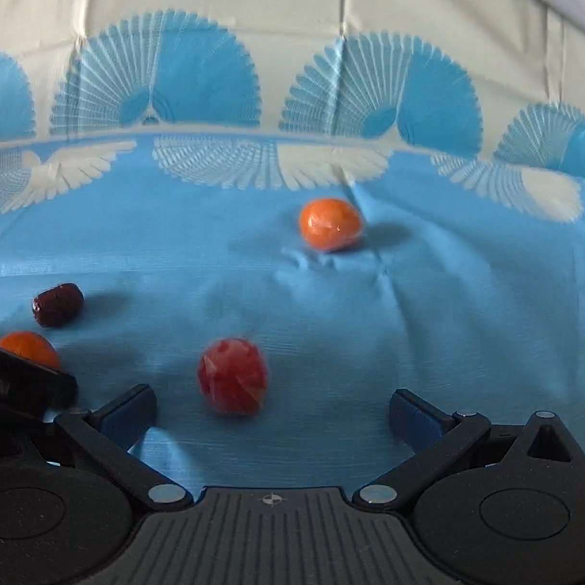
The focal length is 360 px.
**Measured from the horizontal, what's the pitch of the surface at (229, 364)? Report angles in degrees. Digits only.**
11

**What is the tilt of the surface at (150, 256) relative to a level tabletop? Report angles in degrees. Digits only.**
0

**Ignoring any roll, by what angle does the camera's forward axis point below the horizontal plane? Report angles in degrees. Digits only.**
41

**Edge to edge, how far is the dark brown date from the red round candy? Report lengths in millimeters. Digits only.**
88

